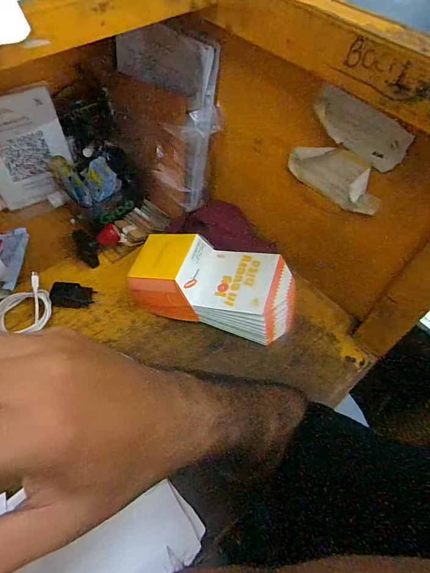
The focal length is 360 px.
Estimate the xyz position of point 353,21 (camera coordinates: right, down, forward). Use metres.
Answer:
(0.122, -0.234, 0.314)

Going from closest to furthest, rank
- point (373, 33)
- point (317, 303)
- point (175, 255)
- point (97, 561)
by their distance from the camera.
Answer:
point (373, 33)
point (97, 561)
point (175, 255)
point (317, 303)

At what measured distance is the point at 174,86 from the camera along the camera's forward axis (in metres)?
0.536

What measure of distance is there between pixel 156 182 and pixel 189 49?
20.5 cm

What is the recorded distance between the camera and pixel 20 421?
0.140m

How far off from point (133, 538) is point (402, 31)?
0.582m

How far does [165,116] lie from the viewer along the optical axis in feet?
1.849

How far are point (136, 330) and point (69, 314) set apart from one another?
0.111 metres

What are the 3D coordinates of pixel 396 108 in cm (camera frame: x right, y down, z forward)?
(16.9, -16.6, 33.2)

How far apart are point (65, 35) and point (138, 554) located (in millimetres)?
539

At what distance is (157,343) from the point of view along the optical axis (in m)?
0.557

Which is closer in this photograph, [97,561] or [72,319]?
[97,561]

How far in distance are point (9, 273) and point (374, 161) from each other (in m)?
0.574

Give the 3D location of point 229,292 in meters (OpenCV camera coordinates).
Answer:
(0.021, 0.009, 0.512)

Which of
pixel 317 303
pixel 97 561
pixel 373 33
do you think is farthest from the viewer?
pixel 317 303

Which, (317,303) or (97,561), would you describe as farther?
(317,303)

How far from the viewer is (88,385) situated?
16.7cm

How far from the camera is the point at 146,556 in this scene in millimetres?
406

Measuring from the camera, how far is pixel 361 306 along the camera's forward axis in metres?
0.547

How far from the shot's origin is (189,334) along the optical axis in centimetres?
56.5

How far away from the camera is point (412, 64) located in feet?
0.972

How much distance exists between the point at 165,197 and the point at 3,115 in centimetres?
27.9

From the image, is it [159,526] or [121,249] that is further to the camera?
[121,249]
